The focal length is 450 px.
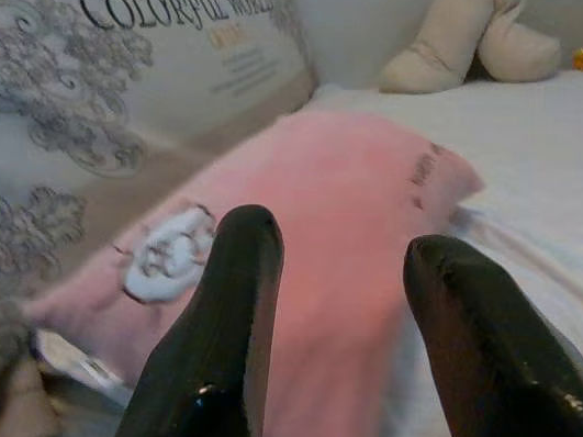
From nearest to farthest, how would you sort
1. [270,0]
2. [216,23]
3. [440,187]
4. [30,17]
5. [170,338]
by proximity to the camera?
1. [170,338]
2. [440,187]
3. [30,17]
4. [216,23]
5. [270,0]

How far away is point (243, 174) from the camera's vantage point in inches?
15.21

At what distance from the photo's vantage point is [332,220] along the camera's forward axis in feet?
1.093

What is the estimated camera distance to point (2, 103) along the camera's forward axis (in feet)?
1.606

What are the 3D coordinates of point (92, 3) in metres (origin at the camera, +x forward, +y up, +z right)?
(0.643, 0.307, -0.284)

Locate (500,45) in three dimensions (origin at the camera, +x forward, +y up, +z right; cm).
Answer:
(115.6, 45.9, 55.4)

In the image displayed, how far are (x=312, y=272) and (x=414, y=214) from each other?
0.409 feet

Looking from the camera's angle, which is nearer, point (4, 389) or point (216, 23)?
point (4, 389)

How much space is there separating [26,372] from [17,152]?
229 millimetres

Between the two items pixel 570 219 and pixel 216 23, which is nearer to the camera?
pixel 570 219

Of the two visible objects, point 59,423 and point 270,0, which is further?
point 270,0

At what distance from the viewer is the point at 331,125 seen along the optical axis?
1.472 feet

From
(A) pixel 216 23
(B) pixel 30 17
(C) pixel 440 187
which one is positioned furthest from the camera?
(A) pixel 216 23

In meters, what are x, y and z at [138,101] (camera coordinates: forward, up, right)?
(0.651, 0.169, -0.220)

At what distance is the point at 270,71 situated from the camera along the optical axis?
1067 millimetres

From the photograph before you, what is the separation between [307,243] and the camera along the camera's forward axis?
12.42 inches

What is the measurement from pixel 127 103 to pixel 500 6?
3.342 ft

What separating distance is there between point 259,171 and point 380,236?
4.69 inches

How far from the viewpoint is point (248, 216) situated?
100mm

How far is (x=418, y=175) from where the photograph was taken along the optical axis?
0.407m

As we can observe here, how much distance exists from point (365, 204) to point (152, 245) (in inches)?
6.50

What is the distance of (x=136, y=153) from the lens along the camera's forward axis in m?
0.615
